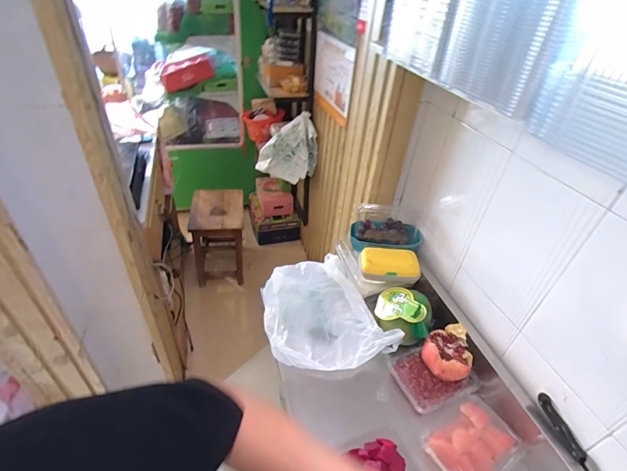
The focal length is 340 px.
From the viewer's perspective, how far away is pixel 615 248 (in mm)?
522

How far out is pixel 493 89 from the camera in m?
0.418

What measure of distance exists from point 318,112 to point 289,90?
0.176 meters

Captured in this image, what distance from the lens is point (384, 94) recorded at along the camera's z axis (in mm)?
872

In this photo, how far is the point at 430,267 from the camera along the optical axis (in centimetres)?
99.6

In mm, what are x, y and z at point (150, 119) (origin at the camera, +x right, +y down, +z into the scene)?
(-1051, -747, 2220)

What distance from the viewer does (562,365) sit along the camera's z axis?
2.043ft

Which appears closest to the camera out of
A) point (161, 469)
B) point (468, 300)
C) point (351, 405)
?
point (161, 469)

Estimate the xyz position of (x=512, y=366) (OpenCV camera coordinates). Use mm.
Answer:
(420, 276, 725)

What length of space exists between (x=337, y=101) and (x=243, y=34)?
2.922 ft

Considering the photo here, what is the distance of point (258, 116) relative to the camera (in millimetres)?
2064

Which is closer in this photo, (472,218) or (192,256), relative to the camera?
(472,218)

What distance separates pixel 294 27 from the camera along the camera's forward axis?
1698mm

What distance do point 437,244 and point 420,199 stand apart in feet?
0.451

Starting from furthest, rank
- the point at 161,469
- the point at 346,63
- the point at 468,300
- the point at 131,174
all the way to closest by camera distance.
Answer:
the point at 346,63 → the point at 131,174 → the point at 468,300 → the point at 161,469

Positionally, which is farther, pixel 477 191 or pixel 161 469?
pixel 477 191

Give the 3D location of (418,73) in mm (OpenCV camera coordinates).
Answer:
(170, -262, 556)

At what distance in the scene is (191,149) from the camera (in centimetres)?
218.7

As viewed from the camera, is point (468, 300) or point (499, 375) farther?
point (468, 300)

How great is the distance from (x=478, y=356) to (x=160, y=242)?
3.721ft

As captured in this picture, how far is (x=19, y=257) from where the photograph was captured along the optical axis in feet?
2.361

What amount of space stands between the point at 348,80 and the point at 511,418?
1172 millimetres

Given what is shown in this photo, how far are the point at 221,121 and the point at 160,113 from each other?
0.378 m
